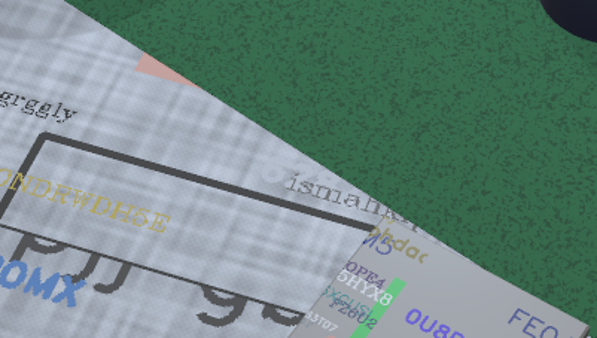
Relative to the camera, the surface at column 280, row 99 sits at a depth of 23.4 inches.
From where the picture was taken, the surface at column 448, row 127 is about 23.2 inches away.
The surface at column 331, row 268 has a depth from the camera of 21.7 inches.
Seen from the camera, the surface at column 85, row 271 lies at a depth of 21.6 inches.
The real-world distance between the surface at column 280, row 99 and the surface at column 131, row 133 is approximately 2.2 inches.
